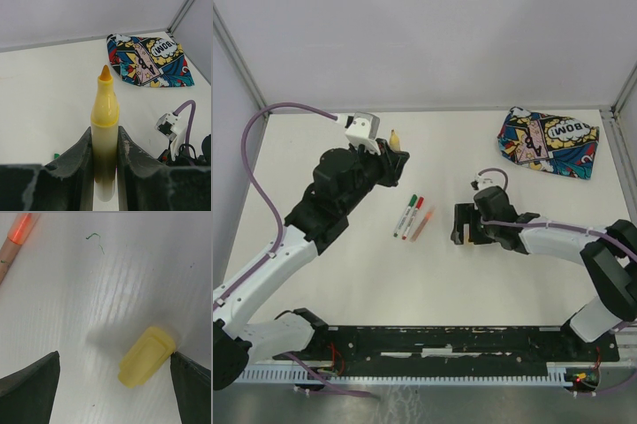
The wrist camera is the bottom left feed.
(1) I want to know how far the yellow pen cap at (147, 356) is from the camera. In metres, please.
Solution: 0.148 m
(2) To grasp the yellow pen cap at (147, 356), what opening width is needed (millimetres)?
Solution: 24 mm
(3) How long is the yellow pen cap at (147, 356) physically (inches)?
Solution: 1.9 in
